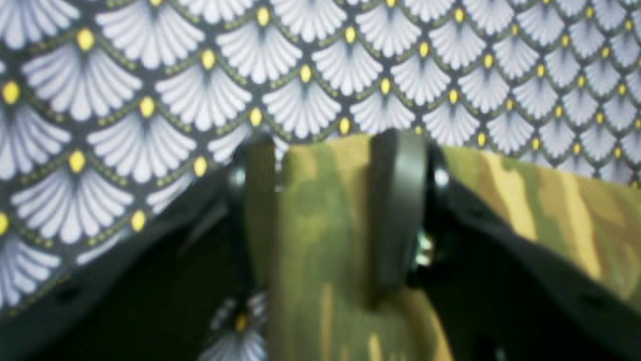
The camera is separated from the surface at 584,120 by 218 millimeters.
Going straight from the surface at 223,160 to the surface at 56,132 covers 54 millimeters.
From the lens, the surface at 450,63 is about 183 millimeters away.
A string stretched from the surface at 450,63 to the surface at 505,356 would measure 148 millimeters.
